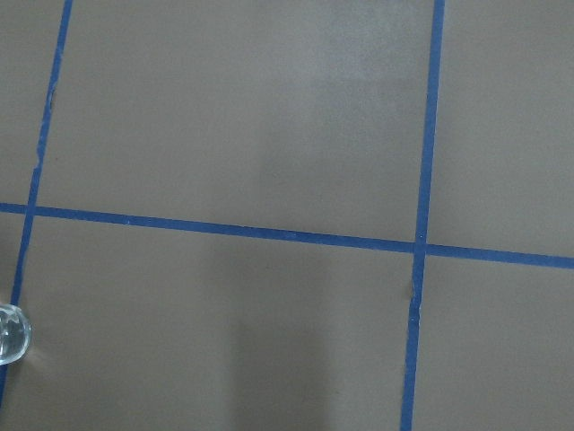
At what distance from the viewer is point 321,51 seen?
0.420 m

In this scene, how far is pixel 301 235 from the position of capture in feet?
1.320

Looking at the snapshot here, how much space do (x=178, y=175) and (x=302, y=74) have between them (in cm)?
16.3

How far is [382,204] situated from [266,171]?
11.8 cm

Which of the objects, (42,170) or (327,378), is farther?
(42,170)

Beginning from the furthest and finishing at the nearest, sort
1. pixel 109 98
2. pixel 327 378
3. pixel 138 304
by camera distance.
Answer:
pixel 109 98 > pixel 138 304 > pixel 327 378

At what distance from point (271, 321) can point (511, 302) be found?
0.220 metres

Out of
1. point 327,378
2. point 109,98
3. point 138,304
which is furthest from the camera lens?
point 109,98

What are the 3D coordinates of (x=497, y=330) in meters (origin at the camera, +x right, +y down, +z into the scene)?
(0.188, 0.105, 0.372)

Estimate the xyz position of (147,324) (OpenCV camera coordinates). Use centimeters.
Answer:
(-14.0, 11.0, 41.2)

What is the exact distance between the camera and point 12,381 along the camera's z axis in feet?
1.385

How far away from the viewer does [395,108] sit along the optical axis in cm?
40.4

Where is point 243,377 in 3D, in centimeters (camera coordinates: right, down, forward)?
(-4.2, 15.6, 39.5)

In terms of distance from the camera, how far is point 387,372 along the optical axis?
1.244 feet

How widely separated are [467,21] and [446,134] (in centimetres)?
11.5

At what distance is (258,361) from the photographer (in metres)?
0.395

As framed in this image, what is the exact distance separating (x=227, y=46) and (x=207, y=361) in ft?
1.048

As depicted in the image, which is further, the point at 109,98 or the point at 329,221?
the point at 109,98

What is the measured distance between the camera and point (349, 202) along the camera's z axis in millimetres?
400

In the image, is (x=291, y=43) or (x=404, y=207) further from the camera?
(x=291, y=43)

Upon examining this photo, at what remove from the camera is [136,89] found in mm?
441

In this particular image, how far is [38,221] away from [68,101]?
0.438ft

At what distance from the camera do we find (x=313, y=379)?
0.387 m
